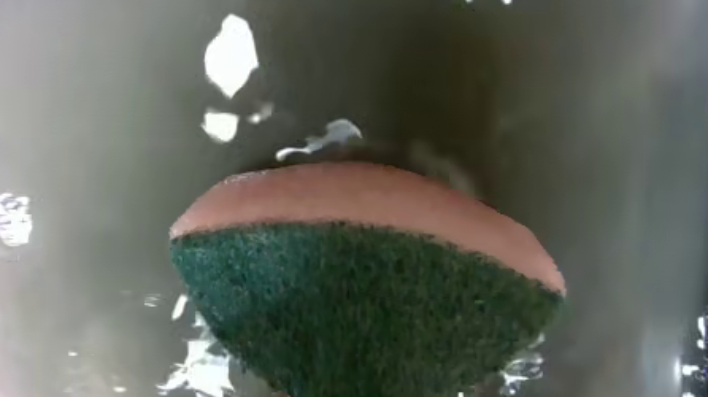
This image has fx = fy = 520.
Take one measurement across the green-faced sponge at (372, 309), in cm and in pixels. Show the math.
True size ≈ 4.7 cm
Opposite edges: (248, 173), (450, 393)
Size in the image = sqrt((450 - 248)^2 + (393 - 173)^2) = 299 px
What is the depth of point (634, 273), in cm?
9.8
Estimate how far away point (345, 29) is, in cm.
8.6
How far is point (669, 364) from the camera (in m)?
0.104
